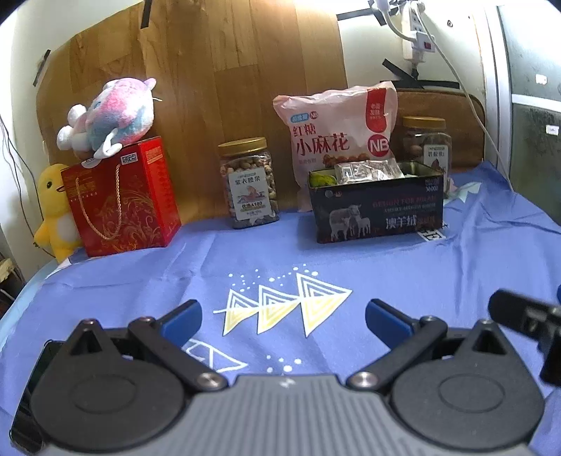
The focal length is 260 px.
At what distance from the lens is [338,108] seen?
1.392ft

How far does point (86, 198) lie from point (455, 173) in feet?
2.723

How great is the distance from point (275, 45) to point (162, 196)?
371mm

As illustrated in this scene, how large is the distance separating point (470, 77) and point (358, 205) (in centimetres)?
53.8

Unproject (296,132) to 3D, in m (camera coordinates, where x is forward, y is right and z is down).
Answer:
(0.453, 0.016, -0.201)

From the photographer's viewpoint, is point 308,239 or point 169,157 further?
point 169,157

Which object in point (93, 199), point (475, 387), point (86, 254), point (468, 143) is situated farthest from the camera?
point (468, 143)

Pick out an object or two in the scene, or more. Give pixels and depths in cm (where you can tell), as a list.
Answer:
- wooden board (228, 70): 42.7 cm
- gold lid (242, 146): 42.6 cm
- yellow duck toy (54, 210)
- dark tin box (376, 206): 35.3 cm
- plush toy (112, 115): 31.9 cm
- red gift box (121, 199): 39.9 cm

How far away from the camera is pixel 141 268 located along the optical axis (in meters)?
0.366

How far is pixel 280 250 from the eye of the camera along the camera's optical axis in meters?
0.380

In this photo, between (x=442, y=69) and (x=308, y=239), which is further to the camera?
(x=442, y=69)

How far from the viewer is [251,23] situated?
1.240 feet

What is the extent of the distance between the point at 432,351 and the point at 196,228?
48.5 cm

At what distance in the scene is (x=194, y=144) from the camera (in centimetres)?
49.5

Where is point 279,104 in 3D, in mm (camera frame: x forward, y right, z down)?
(448, -14, -260)

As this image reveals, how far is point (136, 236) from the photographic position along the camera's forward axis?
43.7 cm

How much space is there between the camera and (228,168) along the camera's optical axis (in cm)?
43.5

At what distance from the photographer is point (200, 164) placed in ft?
1.689
